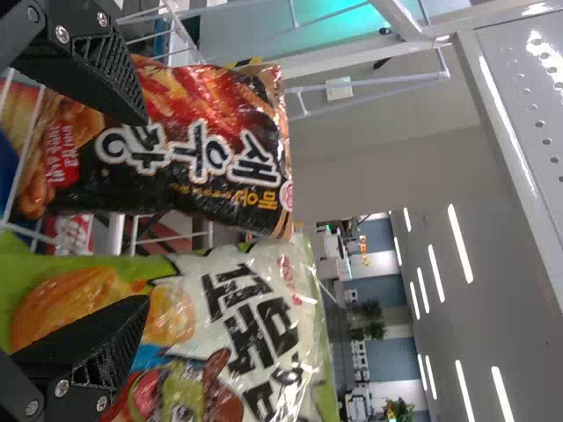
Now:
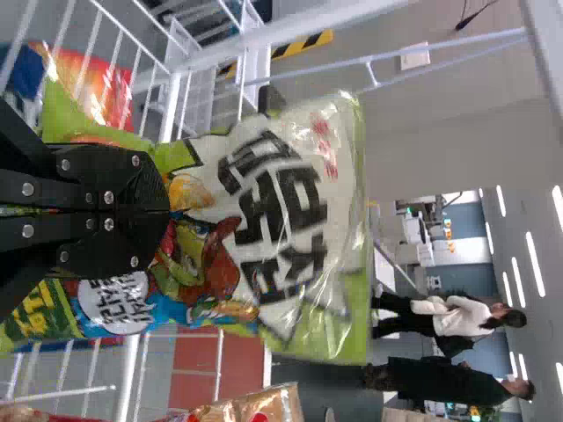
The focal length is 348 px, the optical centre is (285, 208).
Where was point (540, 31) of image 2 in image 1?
[489, 108]
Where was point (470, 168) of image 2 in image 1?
[387, 192]
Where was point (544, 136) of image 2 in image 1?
[446, 166]
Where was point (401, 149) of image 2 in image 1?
[328, 174]
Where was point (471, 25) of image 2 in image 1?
[386, 67]
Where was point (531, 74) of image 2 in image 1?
[436, 113]
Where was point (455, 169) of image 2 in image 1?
[375, 192]
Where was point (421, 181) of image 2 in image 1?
[345, 203]
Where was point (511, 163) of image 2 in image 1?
[421, 188]
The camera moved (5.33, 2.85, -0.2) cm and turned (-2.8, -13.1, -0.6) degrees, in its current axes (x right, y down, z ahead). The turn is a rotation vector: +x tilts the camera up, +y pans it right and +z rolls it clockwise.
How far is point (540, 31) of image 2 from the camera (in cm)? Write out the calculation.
Same point in image 1: (489, 108)
Lens distortion: small
Corrected for the turn = (489, 108) rotated by (2.8, 13.1, 0.6) degrees = (622, 71)
Parallax in x = 622 − 540 = 82 px
Pixels from centre = 622 − 285 = 337 px
Depth = (focal length × move right − pixels from centre × move ahead) / parallax = (348 × 5.33 − 337 × (-0.2)) / 82 = (1854.84 − (-67.4)) / 82 = 1922.24 / 82 = 23.4 cm
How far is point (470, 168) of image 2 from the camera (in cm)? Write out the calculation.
Same point in image 1: (387, 192)
Lens distortion: small
Corrected for the turn = (387, 192) rotated by (2.8, 13.1, 0.6) degrees = (482, 174)
Parallax in x = 482 − 470 = 12 px
Pixels from centre = 482 − 285 = 197 px
Depth = (focal length × move right − pixels from centre × move ahead) / parallax = (348 × 5.33 − 197 × (-0.2)) / 12 = (1854.84 − (-39.4)) / 12 = 1894.24 / 12 = 157.9 cm
